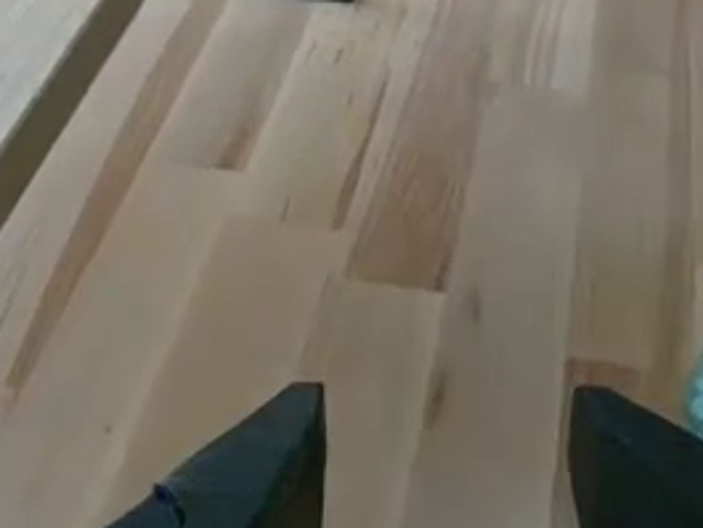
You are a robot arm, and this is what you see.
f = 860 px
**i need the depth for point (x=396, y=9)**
Approx. 421 mm

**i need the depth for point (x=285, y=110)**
Approx. 379 mm

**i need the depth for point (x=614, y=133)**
Approx. 360 mm

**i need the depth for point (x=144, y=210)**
Approx. 345 mm

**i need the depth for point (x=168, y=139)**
Approx. 370 mm

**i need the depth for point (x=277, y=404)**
Approx. 96 mm

